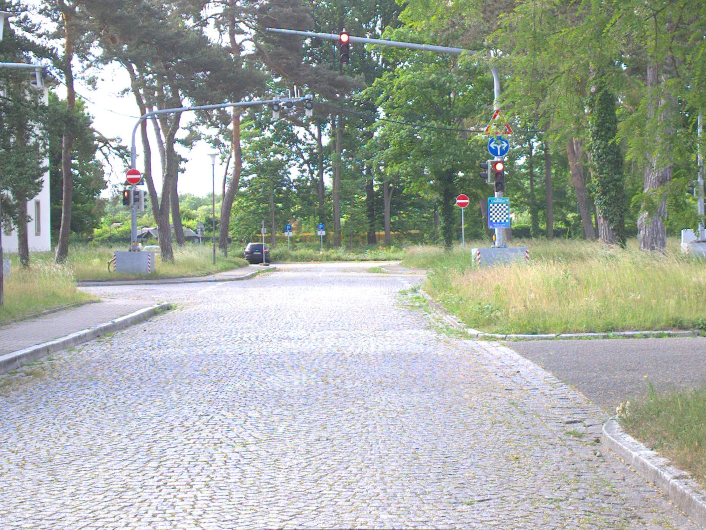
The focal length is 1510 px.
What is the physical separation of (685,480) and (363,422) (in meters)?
3.80

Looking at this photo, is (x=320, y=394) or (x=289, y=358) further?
(x=289, y=358)

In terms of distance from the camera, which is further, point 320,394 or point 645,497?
point 320,394

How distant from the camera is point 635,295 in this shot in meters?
24.1

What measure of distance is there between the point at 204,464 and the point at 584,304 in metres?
15.6

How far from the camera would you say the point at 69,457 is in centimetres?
1064

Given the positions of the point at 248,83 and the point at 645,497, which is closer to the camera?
the point at 645,497

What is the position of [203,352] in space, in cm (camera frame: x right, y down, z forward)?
(-198, 116, 2005)

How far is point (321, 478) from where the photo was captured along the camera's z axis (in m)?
9.58

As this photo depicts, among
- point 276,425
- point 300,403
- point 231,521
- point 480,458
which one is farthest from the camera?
point 300,403

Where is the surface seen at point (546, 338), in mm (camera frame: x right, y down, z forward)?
(2898, 1089, 22663)

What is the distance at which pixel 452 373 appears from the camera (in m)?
16.9

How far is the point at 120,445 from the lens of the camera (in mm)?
11188

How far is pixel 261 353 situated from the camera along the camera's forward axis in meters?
19.6

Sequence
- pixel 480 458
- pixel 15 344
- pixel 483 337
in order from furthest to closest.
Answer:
pixel 483 337
pixel 15 344
pixel 480 458

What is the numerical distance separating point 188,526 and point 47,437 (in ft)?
13.8

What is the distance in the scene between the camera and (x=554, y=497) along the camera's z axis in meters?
9.05

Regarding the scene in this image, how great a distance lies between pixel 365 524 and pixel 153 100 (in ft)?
192

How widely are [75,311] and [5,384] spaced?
13.6 metres

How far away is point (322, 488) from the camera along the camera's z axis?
9123mm

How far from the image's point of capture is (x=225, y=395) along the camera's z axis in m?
14.4

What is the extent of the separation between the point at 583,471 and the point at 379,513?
6.91 ft

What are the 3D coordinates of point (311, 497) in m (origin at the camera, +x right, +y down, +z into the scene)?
(-0.25, 1.36, 8.91)
